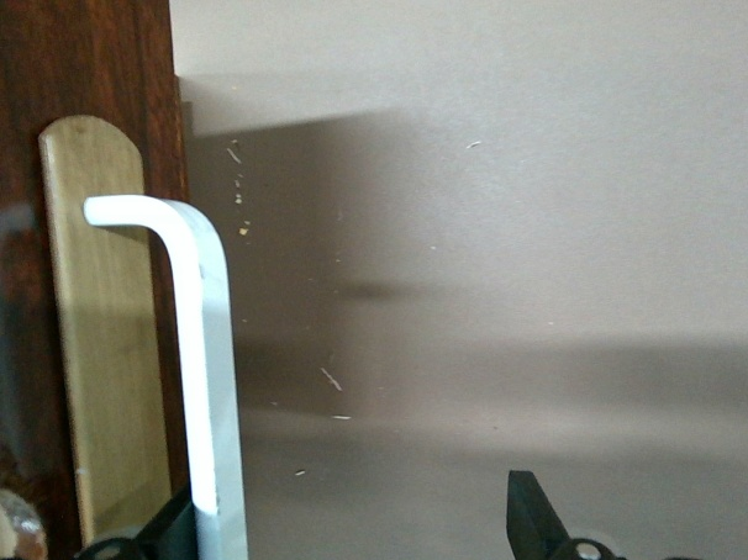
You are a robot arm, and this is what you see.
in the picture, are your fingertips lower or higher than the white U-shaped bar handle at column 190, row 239 lower
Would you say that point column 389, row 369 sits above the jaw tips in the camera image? yes
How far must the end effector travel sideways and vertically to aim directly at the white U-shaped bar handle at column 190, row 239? 0.042 m left, then 0.081 m up
